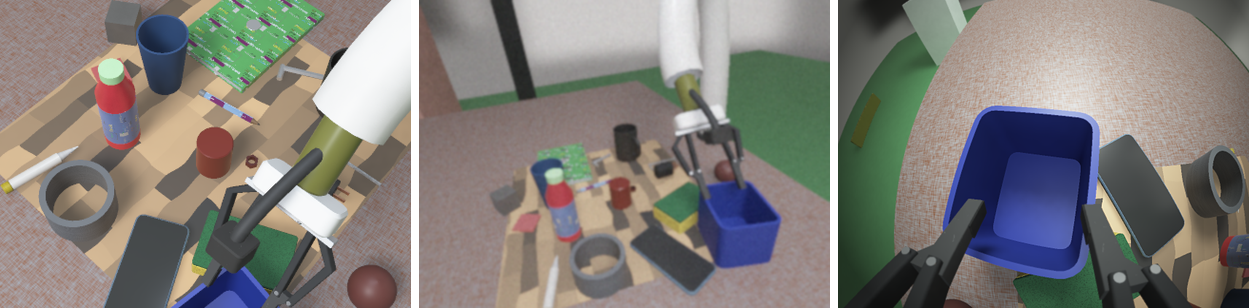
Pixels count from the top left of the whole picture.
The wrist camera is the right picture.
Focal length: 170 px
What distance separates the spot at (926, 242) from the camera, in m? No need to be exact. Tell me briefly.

0.18 metres or so.

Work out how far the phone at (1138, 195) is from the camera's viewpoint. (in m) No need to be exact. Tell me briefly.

Roughly 0.17 metres from the viewpoint.

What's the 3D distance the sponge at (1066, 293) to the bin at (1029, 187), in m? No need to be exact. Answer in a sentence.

It comes to 0.12 metres.

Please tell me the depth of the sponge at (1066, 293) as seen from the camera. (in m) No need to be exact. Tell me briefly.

Approximately 0.12 metres.

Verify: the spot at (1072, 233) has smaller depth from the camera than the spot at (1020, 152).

yep

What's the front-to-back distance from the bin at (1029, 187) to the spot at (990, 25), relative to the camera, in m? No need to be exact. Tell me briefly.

Looks like 0.20 metres.

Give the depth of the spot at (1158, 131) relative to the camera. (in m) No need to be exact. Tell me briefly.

0.21 metres or so.

